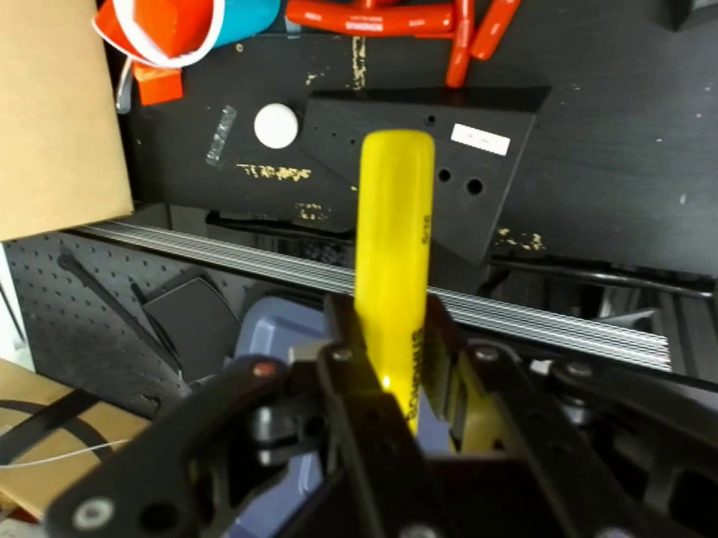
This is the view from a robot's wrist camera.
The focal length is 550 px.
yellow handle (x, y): column 393, row 239
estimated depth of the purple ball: purple ball not found
